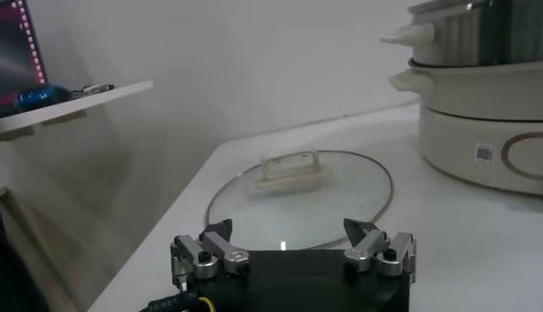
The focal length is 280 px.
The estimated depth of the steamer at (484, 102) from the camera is 0.292 metres.
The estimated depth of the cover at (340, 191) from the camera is 0.408 metres.
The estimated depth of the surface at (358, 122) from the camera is 0.676 metres.
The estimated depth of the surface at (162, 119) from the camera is 0.802 metres.
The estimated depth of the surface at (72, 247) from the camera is 1.047 metres.
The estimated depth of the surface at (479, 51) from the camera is 0.274 metres.
